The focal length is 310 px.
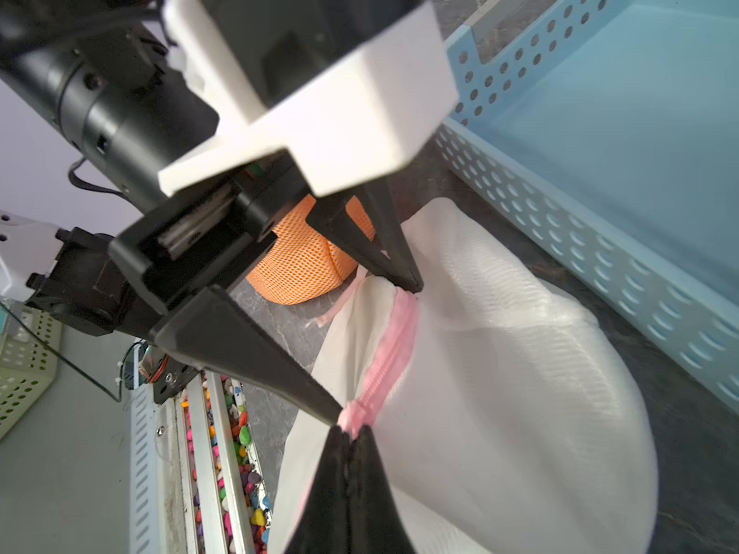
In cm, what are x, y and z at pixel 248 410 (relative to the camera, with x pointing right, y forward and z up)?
(-11.5, 28.7, -11.7)

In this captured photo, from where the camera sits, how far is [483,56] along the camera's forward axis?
24.9cm

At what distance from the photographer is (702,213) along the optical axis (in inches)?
7.50

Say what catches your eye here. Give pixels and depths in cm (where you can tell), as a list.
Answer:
- pink zipper (399,340)
- orange mesh bag (307,259)
- light blue perforated basket (668,143): 21.4 cm

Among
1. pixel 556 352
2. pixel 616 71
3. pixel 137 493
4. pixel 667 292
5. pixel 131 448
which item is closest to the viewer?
pixel 667 292

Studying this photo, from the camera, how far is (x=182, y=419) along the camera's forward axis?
1.054 ft

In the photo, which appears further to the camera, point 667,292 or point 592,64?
point 592,64

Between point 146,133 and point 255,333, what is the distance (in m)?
0.079

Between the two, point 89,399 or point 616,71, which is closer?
point 616,71

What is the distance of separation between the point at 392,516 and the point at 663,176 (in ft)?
0.819

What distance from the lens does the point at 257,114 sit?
0.070 metres

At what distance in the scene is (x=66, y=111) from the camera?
0.099 metres

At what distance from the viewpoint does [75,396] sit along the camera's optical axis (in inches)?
17.26

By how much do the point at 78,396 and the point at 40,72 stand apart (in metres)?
0.524

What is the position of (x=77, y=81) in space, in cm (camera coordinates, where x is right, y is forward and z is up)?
(-10.0, 9.6, 6.2)

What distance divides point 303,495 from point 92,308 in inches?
11.00

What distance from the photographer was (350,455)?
0.084m

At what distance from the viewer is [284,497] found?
0.190 metres
